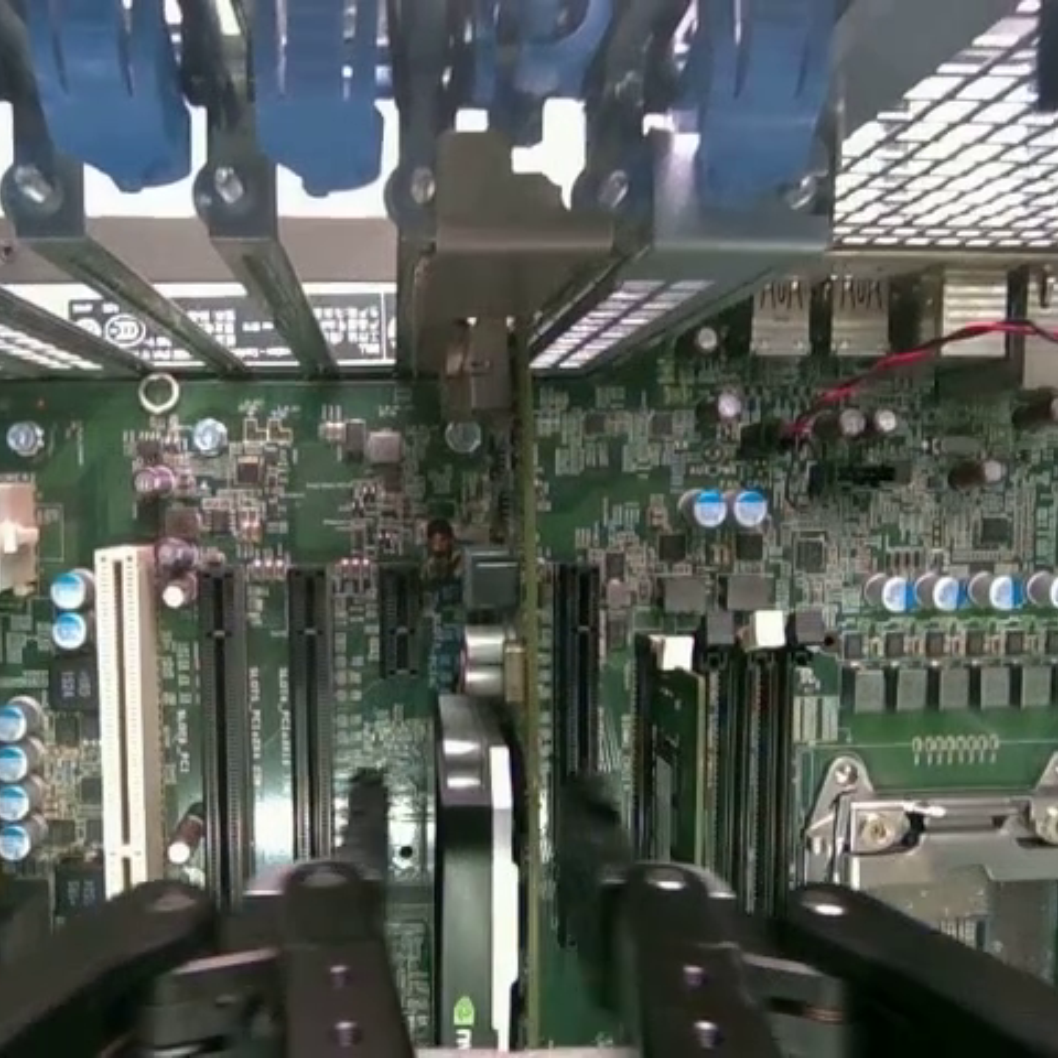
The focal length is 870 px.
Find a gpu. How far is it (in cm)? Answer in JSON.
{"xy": [492, 730], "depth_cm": 14.6}
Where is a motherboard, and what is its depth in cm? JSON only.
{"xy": [283, 574], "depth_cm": 20.2}
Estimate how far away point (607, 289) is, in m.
0.112
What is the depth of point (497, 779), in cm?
13.6
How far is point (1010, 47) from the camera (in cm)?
9.1
